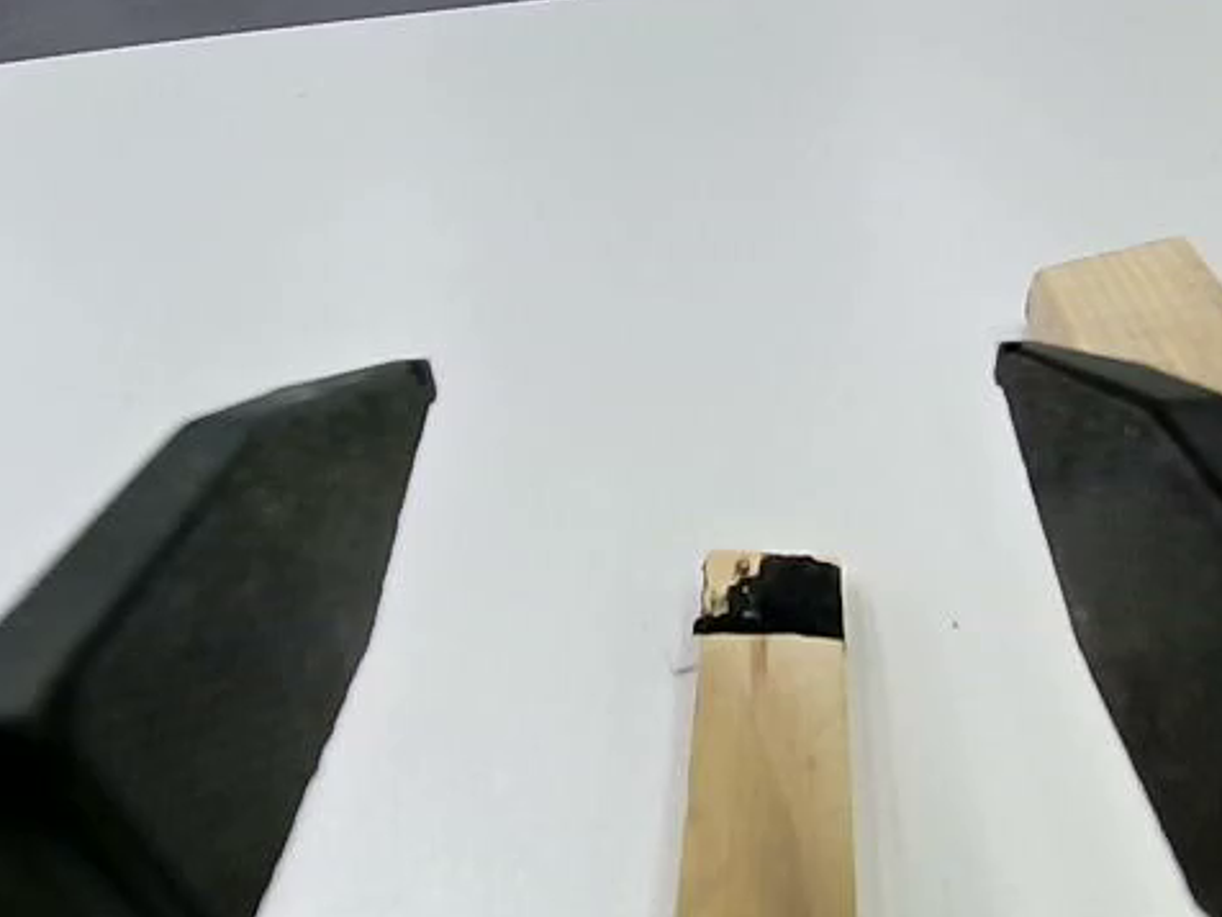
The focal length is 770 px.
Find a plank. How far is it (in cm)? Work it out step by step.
Location: (771, 810)
Endpoints: (694, 735), (845, 735)
Span in pixels = 845 - 694 = 151 px
Physical span: about 2.8 cm
Distance from the camera = focal length * physical span / span in pixels = 770 * 2.8 / 151 = 14.3 cm
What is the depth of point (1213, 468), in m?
0.06
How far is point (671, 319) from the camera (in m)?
0.25
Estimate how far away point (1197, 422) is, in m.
0.07
